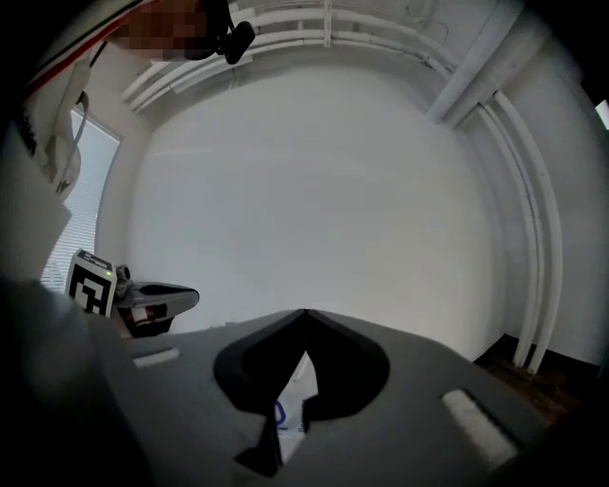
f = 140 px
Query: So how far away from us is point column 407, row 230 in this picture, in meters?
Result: Approximately 0.615 meters
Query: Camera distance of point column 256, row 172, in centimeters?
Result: Approximately 69.6 centimeters
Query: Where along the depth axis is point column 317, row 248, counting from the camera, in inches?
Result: Approximately 25.0 inches
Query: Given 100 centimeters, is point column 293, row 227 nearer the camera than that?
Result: Yes
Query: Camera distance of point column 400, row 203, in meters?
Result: Approximately 0.632 meters
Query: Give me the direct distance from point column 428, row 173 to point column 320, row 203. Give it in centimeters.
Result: Approximately 68.2 centimeters
